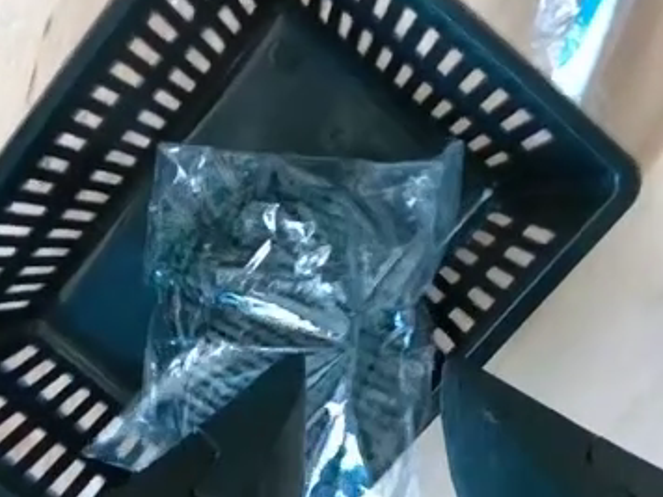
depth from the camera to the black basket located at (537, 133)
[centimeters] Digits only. 13.8
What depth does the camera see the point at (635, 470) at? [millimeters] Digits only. 65
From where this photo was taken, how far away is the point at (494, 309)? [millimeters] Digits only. 138
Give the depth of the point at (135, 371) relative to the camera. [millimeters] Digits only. 183
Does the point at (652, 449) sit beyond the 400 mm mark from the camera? No
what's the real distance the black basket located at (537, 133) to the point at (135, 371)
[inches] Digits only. 5.2
